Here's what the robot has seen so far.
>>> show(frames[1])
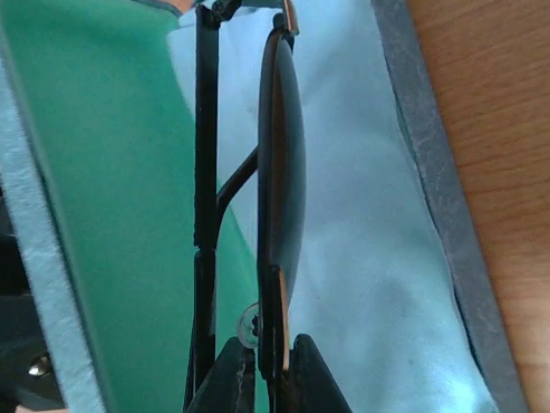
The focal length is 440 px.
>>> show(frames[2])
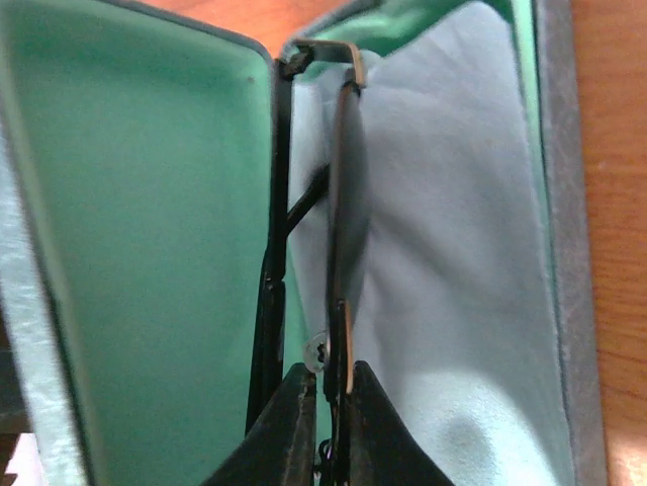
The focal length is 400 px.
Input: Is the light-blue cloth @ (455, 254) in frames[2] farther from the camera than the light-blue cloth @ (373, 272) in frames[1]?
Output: no
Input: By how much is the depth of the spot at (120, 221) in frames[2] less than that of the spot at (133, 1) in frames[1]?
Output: 0.059 m
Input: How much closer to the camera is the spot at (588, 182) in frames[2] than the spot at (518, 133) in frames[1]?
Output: 0.026 m
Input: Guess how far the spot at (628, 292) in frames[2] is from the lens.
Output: ~0.075 m
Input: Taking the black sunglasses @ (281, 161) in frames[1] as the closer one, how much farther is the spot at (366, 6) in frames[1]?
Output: ~0.031 m
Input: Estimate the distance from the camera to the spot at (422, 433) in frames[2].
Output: ~0.113 m
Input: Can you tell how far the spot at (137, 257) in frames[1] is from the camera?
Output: ~0.116 m
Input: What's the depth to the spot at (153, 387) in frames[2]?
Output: ~0.084 m
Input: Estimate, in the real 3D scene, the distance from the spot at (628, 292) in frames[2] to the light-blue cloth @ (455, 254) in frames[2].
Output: ~0.034 m
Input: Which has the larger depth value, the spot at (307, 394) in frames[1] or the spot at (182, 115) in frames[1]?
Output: the spot at (182, 115) in frames[1]
